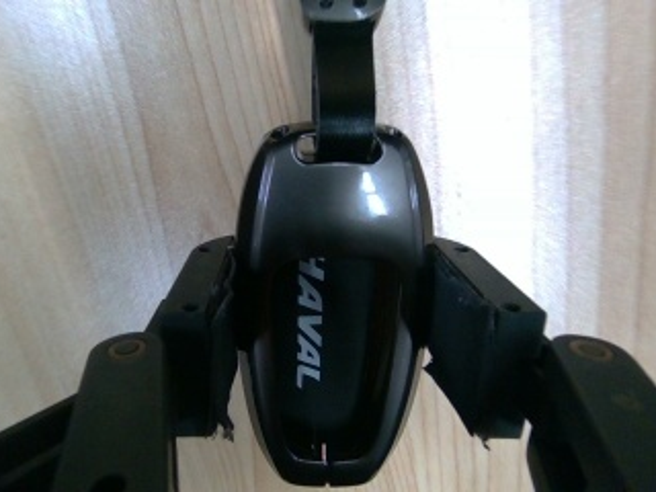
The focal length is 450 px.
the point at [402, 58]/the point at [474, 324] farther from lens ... The point at [402, 58]
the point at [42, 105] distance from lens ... 4.7 inches
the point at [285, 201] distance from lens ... 3.2 inches
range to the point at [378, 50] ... 4.5 inches
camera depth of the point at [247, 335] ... 3.6 inches
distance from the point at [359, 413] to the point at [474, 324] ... 1.3 inches
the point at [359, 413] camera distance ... 3.8 inches
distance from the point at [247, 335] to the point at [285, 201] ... 1.2 inches
